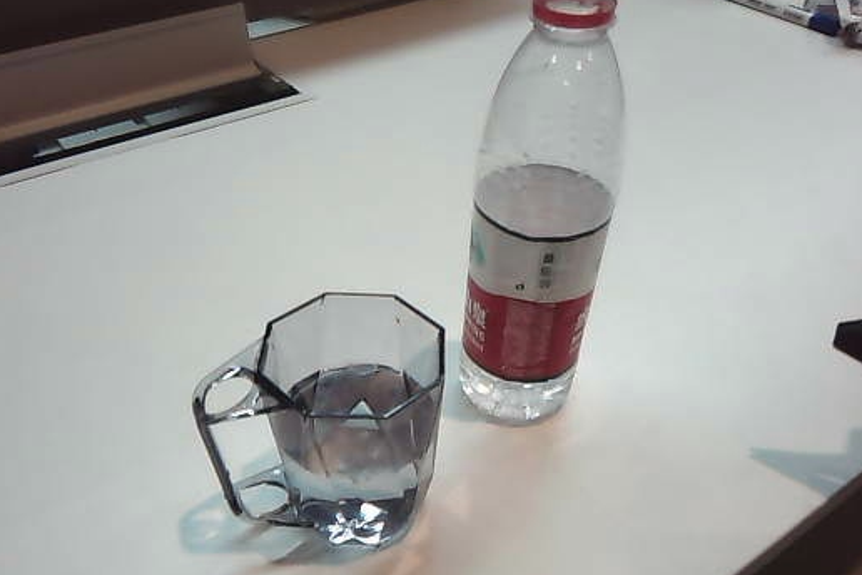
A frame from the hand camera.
[request] Robot gripper fingers open to 3 inches: is the mug too wide to fit between them? (Y/N)
[reply] Y
[request] What displacement of the bottle seen at (x=550, y=157), in camera-frame left/right, up/down and forward/back, would make it coincide with the mug seen at (x=346, y=371)?
[reply] left 3.5 inches; down 3.6 inches; forward 1.3 inches
